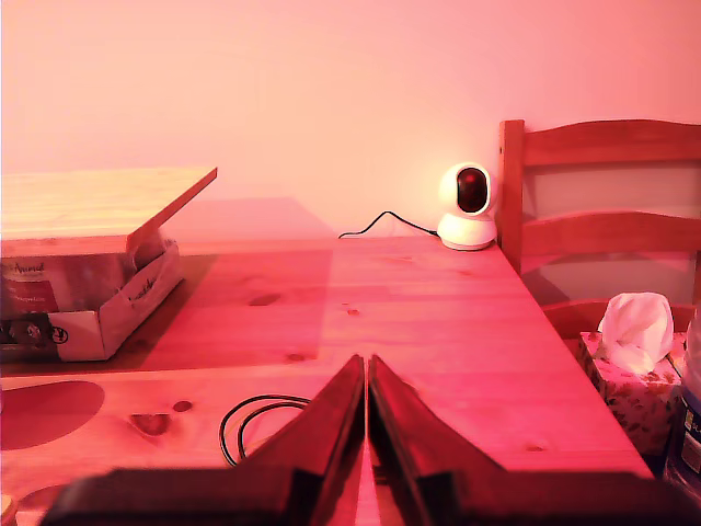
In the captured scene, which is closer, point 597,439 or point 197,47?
point 597,439

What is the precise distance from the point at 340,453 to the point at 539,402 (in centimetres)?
32.8

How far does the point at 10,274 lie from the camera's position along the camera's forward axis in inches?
17.56

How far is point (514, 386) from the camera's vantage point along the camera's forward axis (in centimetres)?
38.8

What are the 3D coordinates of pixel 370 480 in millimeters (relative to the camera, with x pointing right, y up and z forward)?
(8, -134, 307)

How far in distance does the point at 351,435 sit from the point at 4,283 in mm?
472

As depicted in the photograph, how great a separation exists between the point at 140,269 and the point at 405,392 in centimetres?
48.7

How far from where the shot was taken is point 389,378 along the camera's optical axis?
11.5 centimetres

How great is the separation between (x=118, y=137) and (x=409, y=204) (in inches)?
17.35

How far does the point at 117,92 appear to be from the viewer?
2.339ft

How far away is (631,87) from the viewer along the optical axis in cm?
71.2

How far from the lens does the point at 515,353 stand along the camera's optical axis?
0.428 m

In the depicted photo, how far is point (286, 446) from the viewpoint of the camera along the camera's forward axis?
0.280 feet

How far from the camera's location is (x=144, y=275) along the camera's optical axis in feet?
1.676

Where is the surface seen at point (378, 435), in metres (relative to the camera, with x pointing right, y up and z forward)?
(0.005, -0.037, 0.106)

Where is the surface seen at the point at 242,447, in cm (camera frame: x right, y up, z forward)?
(-7.4, -12.0, 32.5)

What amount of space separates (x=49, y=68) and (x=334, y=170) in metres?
0.418

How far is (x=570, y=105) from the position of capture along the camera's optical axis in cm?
72.3

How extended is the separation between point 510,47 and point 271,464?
73.4 centimetres

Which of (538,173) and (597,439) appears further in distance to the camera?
(538,173)
